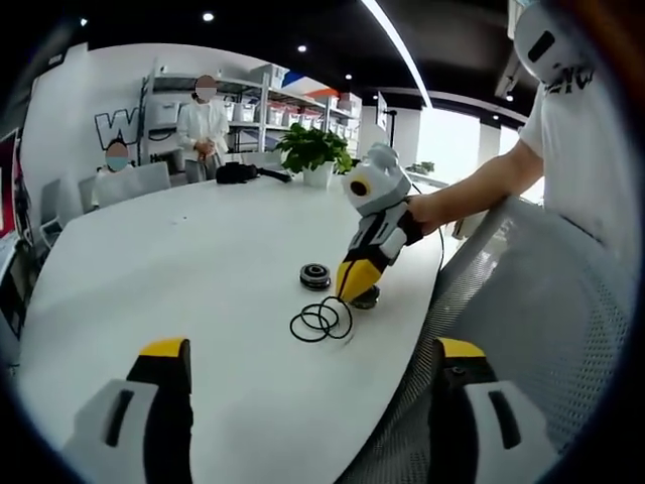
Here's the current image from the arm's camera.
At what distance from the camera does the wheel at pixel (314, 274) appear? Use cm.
28.9 centimetres.
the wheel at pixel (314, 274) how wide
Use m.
0.041 metres.
